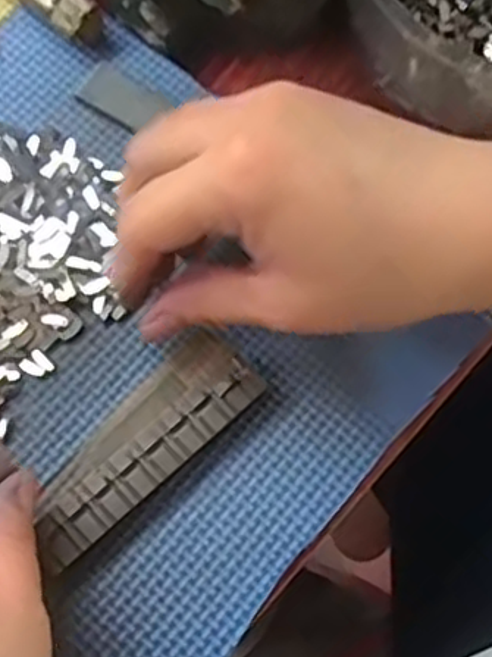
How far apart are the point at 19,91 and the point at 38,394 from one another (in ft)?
0.426

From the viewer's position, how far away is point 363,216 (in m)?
0.251

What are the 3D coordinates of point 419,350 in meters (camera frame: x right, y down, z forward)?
(0.064, 0.010, 0.328)

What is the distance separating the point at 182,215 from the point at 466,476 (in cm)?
27.1

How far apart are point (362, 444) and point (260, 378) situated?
0.044 meters

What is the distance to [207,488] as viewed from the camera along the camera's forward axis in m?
0.300

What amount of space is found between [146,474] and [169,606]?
0.046 metres

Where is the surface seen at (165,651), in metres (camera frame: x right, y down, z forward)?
(-0.027, 0.108, 0.276)

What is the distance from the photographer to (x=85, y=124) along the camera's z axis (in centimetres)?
36.0

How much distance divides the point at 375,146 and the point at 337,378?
0.095m

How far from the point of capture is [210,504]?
0.298 meters

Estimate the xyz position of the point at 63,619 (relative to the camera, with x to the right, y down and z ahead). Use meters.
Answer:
(-0.061, 0.097, 0.275)

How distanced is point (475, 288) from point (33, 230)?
161mm

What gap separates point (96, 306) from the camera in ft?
1.065

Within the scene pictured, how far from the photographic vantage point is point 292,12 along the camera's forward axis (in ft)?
1.234

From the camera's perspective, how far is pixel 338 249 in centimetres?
25.5

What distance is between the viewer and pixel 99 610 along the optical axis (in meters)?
0.279

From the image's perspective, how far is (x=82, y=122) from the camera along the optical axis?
0.360 metres
